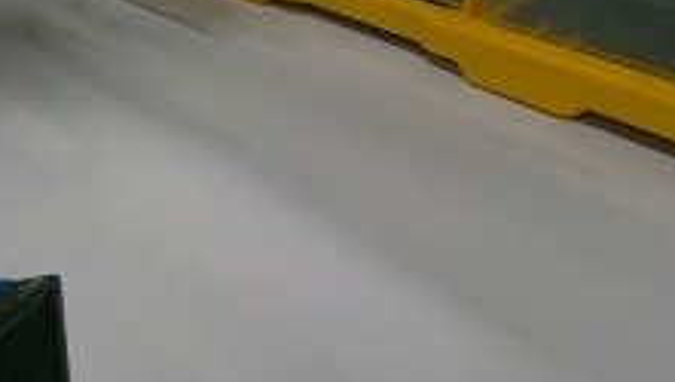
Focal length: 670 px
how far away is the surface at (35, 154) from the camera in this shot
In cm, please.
approx. 28.0 centimetres

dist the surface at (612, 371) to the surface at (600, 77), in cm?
approx. 12.8 centimetres

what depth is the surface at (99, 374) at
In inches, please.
approx. 7.5 inches

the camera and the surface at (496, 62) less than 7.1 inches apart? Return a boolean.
false

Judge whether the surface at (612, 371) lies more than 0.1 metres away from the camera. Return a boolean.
true

